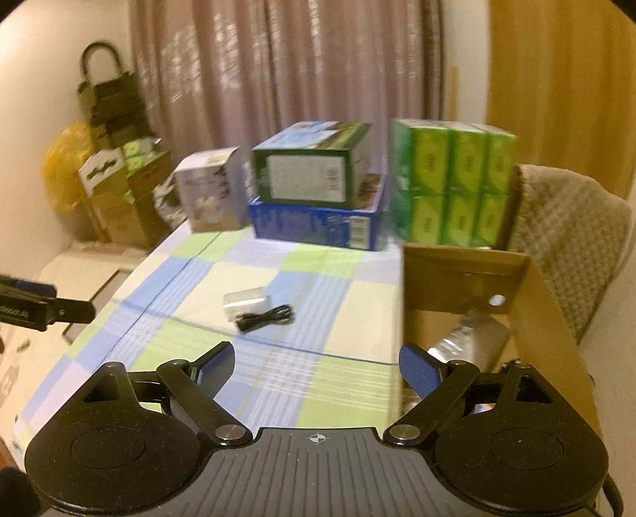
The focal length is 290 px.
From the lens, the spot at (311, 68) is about 124.3 cm away.
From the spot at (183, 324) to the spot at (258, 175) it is 32.9 cm.
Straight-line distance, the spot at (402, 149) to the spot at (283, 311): 35.7 cm.
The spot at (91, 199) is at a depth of 109.9 cm.
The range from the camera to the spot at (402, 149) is 49.4 cm.
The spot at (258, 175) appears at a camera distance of 58.2 cm.
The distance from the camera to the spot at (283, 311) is 48.3 cm.
